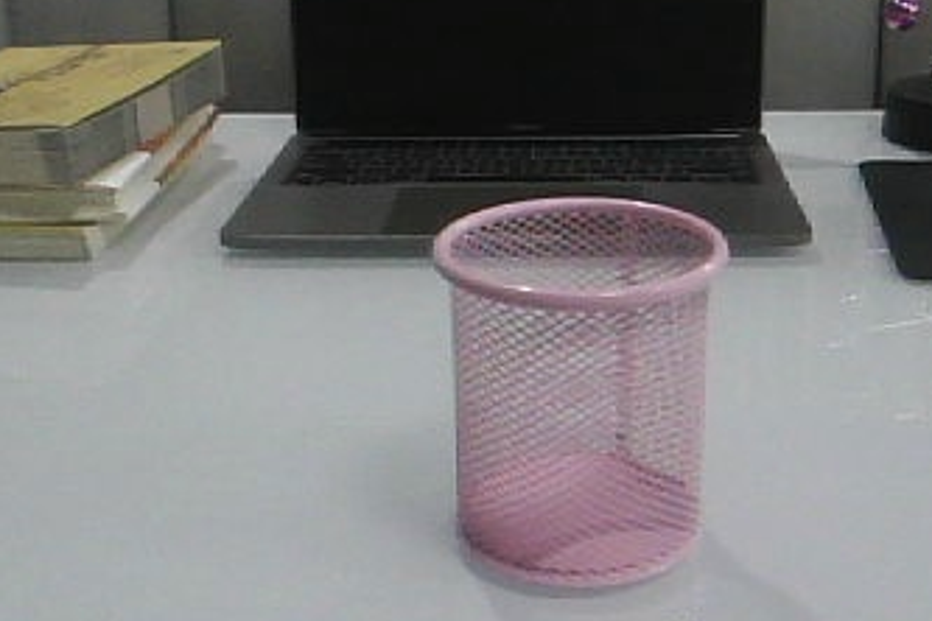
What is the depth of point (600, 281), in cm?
46.3
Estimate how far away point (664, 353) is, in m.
0.397
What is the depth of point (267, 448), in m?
0.514
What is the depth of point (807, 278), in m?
0.677
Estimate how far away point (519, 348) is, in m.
0.392
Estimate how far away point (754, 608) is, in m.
0.417
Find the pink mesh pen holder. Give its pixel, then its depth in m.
(583, 325), 0.385 m
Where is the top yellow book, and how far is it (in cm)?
(40, 121), 69.6 cm
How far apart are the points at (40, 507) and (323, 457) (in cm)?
9.9
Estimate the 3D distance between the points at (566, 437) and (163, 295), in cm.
33.2
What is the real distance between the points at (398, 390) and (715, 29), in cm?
41.6
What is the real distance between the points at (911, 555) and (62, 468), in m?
0.301
